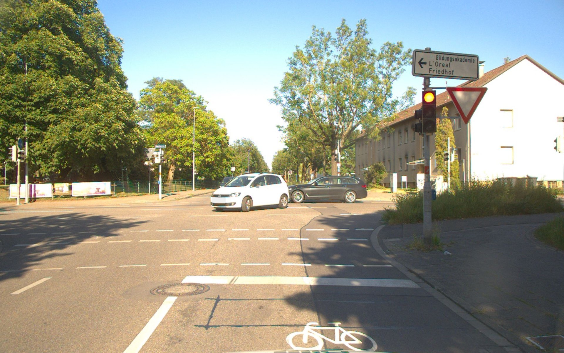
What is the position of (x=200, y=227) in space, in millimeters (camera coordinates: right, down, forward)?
(-2529, 1504, 13935)

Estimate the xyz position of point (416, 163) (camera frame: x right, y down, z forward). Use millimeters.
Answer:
(13002, -1008, 47627)

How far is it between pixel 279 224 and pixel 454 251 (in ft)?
21.3

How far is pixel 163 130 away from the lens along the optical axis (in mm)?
56707

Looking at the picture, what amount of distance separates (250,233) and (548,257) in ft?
22.3

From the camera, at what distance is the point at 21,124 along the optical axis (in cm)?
2936

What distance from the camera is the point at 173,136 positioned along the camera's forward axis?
49.8 m

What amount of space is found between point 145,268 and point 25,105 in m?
25.7

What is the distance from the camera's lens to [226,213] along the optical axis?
19.0m

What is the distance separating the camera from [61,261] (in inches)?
344

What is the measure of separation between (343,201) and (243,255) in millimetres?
18540

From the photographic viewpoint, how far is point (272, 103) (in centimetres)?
3879

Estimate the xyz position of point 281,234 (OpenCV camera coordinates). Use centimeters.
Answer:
(-13, 146, 1199)

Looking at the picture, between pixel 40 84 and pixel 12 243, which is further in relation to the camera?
pixel 40 84

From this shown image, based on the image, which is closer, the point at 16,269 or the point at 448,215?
the point at 16,269

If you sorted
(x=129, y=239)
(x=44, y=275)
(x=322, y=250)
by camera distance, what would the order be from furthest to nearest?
(x=129, y=239) > (x=322, y=250) > (x=44, y=275)

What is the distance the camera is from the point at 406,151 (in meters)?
51.3

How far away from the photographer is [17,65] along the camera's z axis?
2951 centimetres

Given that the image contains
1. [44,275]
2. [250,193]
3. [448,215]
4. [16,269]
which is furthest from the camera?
[250,193]

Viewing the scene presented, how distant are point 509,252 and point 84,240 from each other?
9.38 m

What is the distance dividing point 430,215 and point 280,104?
26.4 meters

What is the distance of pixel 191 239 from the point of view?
11.4 meters

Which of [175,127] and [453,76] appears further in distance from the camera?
[175,127]
